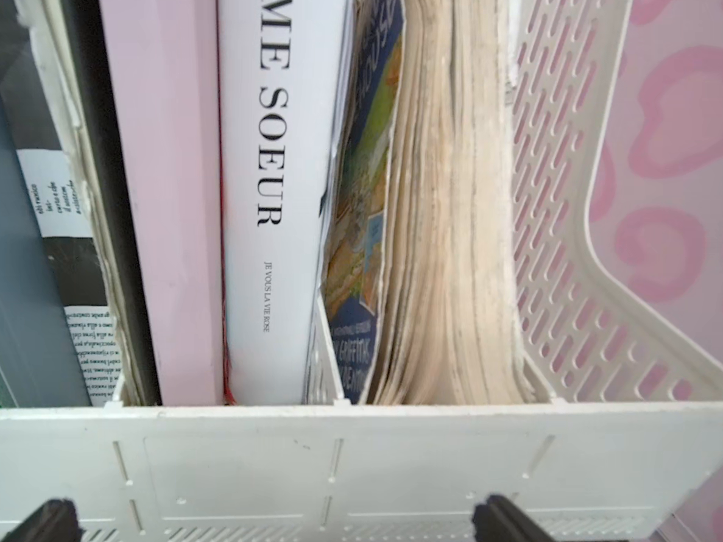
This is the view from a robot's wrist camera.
- Which object, point (149, 341) or point (477, 472), has more distance to the camera? Return JSON.
- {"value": "point (477, 472)"}
- Tell me how far into the scene point (156, 301) sits, measured from the camera. Use inches. Return JSON.
- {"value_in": 4.6}
- How much deeper does point (301, 55) sit in the image than point (121, 164) in inches? Return JSON.
- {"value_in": 1.6}
- As seen in the photo, which lies farther from the camera: point (539, 287) or point (621, 399)? Return JSON.
- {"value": "point (539, 287)"}
